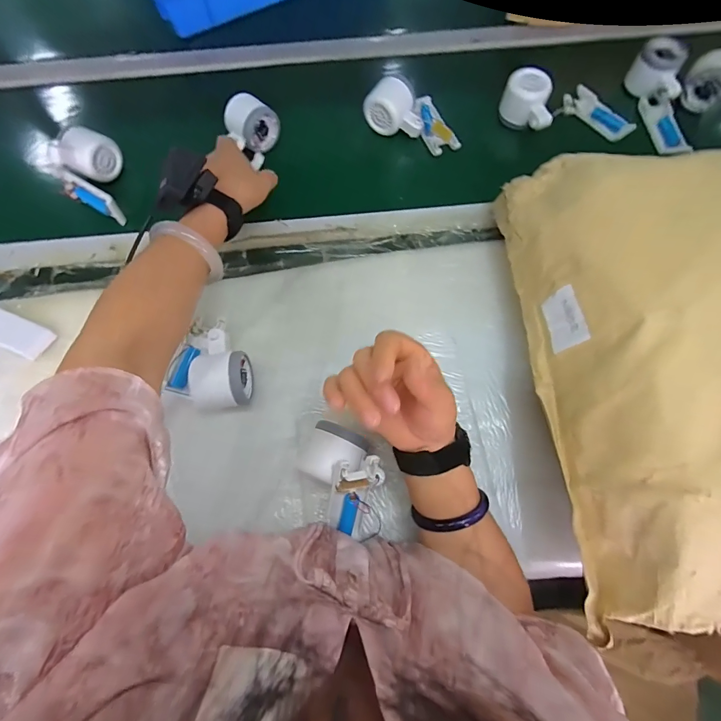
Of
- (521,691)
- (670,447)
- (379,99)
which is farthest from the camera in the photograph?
(379,99)

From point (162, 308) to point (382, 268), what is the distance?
26.4 centimetres

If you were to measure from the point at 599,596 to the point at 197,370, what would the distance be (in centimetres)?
41.8

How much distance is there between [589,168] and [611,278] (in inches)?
5.40

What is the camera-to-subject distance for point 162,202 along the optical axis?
0.351 metres

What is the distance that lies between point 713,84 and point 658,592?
2.196ft

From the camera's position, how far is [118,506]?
0.692ft

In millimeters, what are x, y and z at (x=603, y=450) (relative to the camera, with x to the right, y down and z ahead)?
(204, 75, 324)

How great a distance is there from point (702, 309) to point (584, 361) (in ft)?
0.300

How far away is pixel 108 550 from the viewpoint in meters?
0.194

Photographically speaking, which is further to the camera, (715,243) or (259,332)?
(259,332)

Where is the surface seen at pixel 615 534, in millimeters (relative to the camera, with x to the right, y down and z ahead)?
(206, 141, 311)

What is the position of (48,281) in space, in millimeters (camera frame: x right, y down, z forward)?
(-399, -101, 494)

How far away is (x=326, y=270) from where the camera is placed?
49.2 centimetres

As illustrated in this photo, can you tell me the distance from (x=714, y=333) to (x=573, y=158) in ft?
0.775

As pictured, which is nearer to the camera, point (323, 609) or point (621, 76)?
point (323, 609)

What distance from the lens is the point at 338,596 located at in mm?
258

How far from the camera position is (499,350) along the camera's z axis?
43.5cm

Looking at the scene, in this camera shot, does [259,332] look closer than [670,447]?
No

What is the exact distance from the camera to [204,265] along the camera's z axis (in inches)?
14.42

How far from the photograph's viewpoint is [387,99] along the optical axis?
52.4cm

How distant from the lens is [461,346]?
452mm

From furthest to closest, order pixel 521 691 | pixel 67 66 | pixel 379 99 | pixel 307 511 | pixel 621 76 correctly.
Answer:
pixel 67 66 > pixel 621 76 > pixel 379 99 > pixel 307 511 > pixel 521 691
